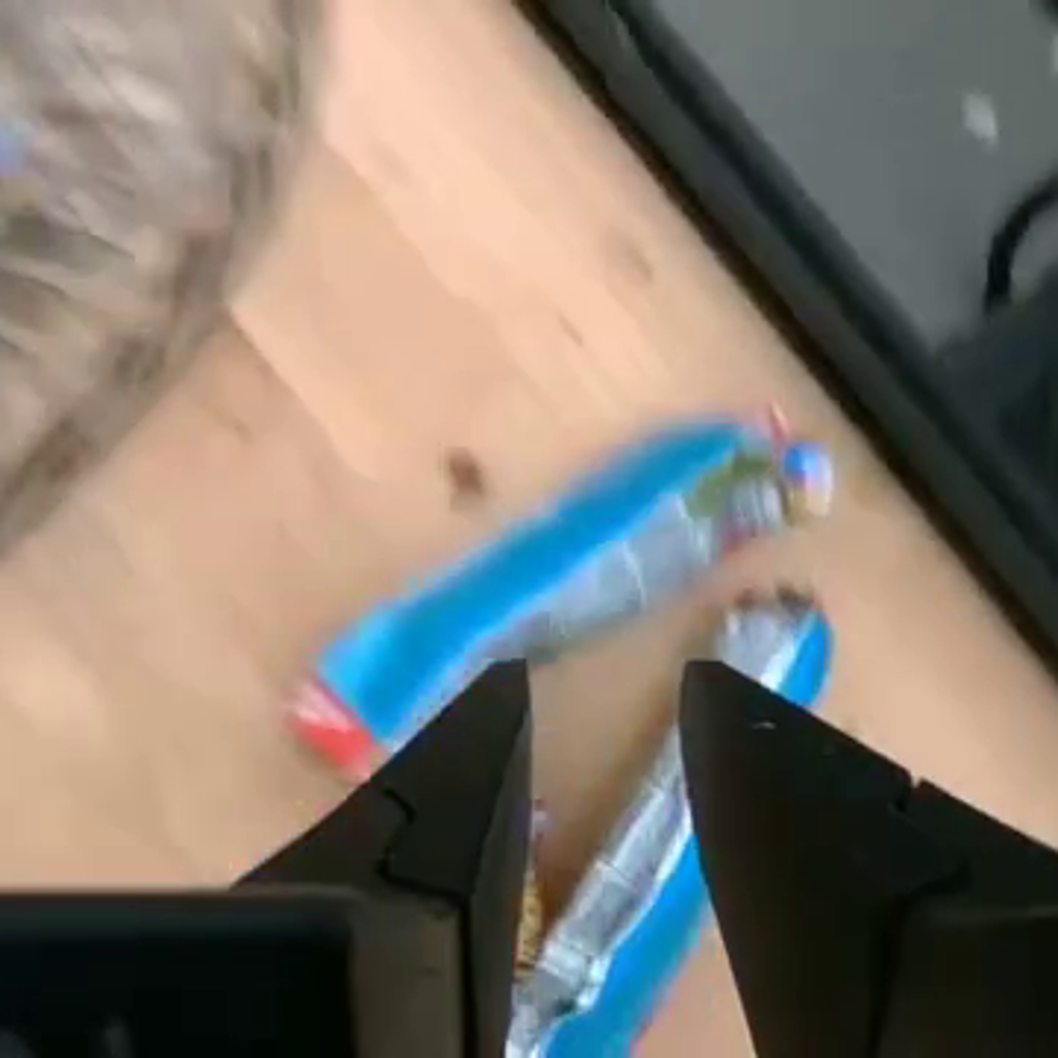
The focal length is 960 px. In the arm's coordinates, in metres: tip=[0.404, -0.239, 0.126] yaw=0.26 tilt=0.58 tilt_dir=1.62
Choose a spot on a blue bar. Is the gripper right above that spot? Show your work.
Blue bar: pixel (556, 601)
Going straight down, the gripper lands at: (492, 711)
Error right in the picture ~ 0.012 m
Error up in the picture ~ 0.024 m
Picture right, in the arm's axes = (cos(yaw), sin(yaw)) = (cos(0.26), sin(0.26)) = (0.966, 0.257)
Picture up, in the arm's axes = (-sin(yaw), cos(yaw)) = (-0.257, 0.966)
Move = error right * picture right + error up * picture up = 0.012 * (0.966, 0.257) + 0.024 * (-0.257, 0.966) = (0.005, 0.026) m
Goal = tip + move = (0.404, -0.239) + (0.005, 0.026) = (0.409, -0.213) m
Distance to move = sqrt(0.005**2 + 0.026**2) = 0.026 m
Lined up (within 0.02 m)? 0.026 >= 0.02, so no
